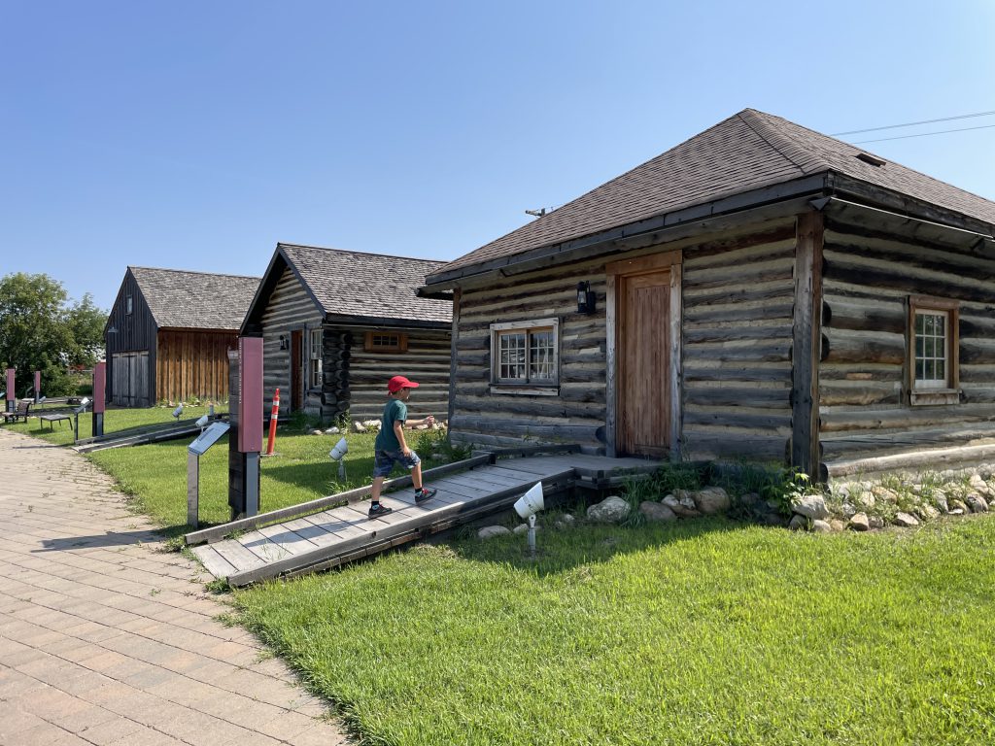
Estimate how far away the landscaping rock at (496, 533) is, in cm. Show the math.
Edge pixels: (477, 535), (509, 529)
Actual size ≈ 32.4 cm
Size in pixels = √((509 - 477)² + (535 - 529)²) = 33 px
Focal length ≈ 680 px
Distance from the camera = focal length · actual size / size in pixels = 680 · 32.4 / 33 = 667.6 cm
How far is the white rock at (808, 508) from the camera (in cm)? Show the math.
Edge pixels: (791, 508), (828, 508)
Actual size ≈ 35.5 cm
Size in pixels = 828 - 791 = 37 px
Distance from the camera = focal length · actual size / size in pixels = 680 · 35.5 / 37 = 652.4 cm
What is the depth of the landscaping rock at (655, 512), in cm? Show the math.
Edge pixels: (638, 511), (675, 515)
Actual size ≈ 38.0 cm
Size in pixels = √((675 - 638)² + (515 - 511)²) = 37 px
Distance from the camera = focal length · actual size / size in pixels = 680 · 38.0 / 37 = 698.4 cm
